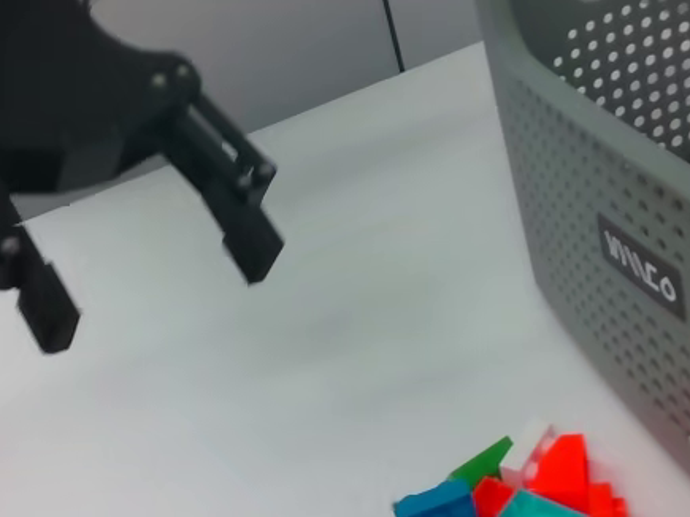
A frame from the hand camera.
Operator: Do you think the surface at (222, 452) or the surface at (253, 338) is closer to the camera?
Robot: The surface at (222, 452).
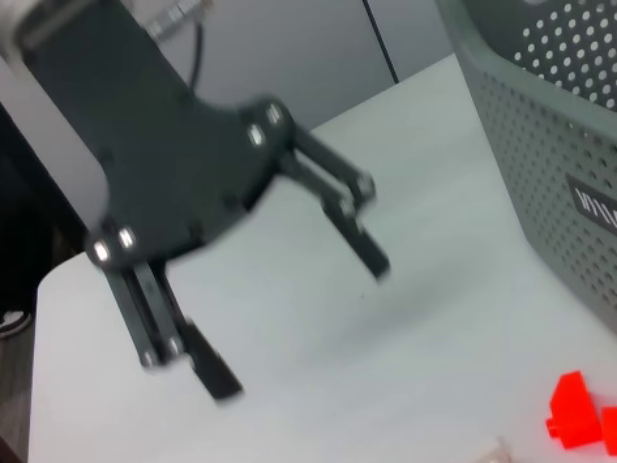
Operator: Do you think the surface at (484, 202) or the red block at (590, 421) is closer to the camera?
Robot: The red block at (590, 421).
